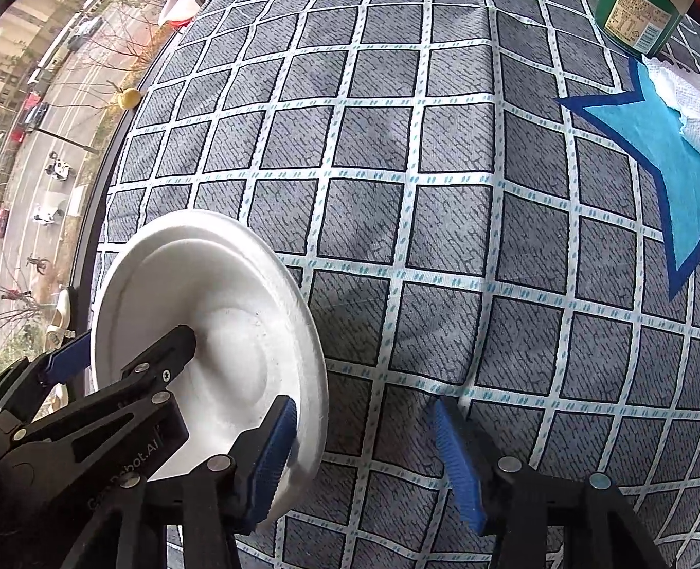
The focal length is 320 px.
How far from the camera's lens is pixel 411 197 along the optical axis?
126mm

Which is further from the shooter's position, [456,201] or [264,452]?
[456,201]

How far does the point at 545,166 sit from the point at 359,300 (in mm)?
101

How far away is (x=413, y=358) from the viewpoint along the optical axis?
0.393 feet

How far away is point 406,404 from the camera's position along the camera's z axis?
0.391 ft

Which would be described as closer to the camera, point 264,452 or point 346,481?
point 264,452

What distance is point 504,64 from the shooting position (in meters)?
0.119

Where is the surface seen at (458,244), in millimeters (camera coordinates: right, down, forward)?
(41, -16, 117)

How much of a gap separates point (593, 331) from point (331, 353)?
0.368 feet

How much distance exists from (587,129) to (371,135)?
106 mm

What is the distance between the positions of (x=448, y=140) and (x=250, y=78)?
4.89 inches

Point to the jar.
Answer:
[640, 10]

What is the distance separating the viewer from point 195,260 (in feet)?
0.407

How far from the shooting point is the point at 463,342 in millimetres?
112

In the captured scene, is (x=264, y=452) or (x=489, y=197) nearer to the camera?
(x=264, y=452)

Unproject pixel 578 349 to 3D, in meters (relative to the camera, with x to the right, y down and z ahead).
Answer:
(0.093, 0.024, 0.103)

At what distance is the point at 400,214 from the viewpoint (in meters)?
0.127

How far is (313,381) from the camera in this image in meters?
0.089
